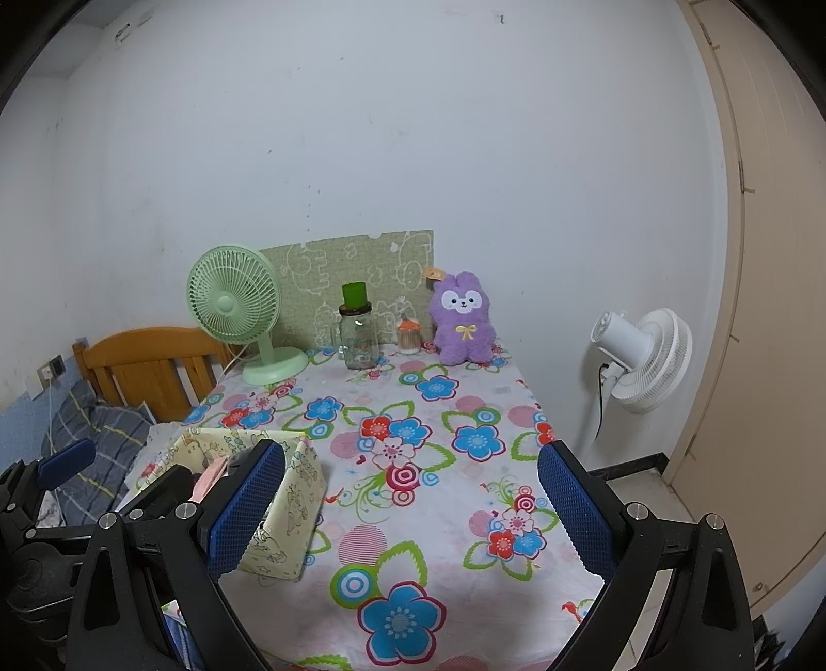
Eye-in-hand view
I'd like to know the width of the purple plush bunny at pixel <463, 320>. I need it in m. 0.125 meters
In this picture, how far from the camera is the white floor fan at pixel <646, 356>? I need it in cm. 62.5 centimeters
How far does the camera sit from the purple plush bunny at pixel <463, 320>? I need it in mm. 678 millimeters
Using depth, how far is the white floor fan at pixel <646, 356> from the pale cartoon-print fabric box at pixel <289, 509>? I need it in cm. 79.5 centimeters
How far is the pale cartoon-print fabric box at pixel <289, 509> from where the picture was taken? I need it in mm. 273 millimeters
